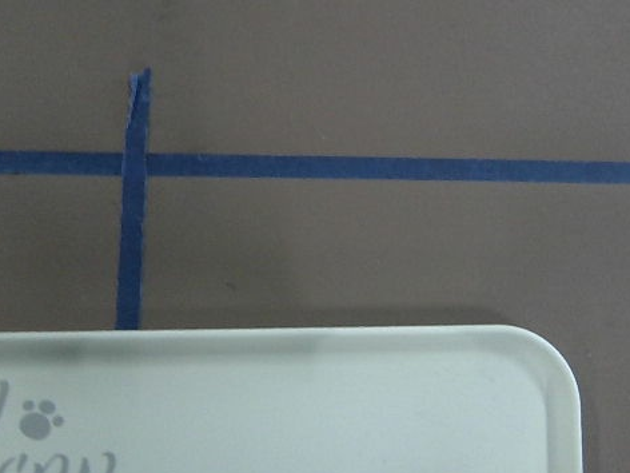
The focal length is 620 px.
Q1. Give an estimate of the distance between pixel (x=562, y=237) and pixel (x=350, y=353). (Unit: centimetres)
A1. Best guess: 10 centimetres.

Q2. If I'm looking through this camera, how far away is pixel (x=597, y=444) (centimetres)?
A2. Roughly 25 centimetres from the viewpoint.

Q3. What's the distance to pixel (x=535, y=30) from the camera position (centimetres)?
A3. The depth is 27 centimetres.

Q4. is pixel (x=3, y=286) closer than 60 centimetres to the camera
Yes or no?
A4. Yes

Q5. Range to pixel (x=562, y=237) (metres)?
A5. 0.26 metres, roughly.

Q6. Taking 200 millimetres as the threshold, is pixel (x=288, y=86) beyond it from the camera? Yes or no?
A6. Yes

